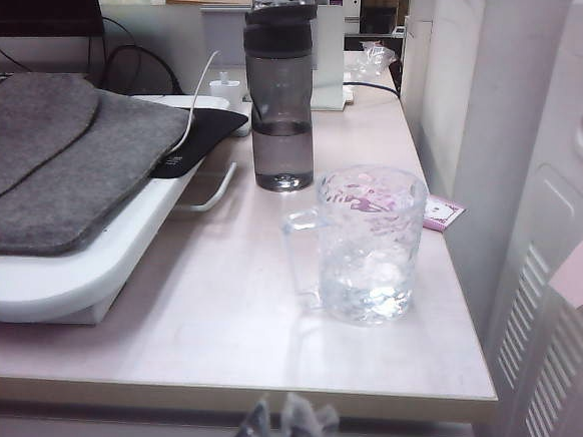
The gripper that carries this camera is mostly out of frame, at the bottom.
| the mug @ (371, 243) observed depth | 29.8 cm |
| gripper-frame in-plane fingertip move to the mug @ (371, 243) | Right 4.2 cm and down 7.1 cm |
